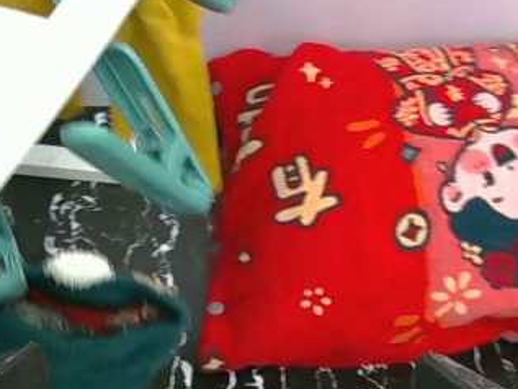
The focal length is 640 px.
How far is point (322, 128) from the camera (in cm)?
58.3
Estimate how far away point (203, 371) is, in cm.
61.5
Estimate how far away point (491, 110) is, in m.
0.593
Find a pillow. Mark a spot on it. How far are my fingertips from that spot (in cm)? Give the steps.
Where the fingertips would meet: at (232, 366), depth ≈ 14.9 cm
Pillow: at (440, 200), depth ≈ 55.1 cm
Ahead = object depth − fingertip depth = 55.1 − 14.9 = 40.2 cm
Right of the fingertips ≈ 17.5 cm
Down from the fingertips ≈ -9.2 cm
Total distance = √(ahead² + right² + down²) = √(40.2² + 17.5² + (-9.2)²) = 44.8 cm
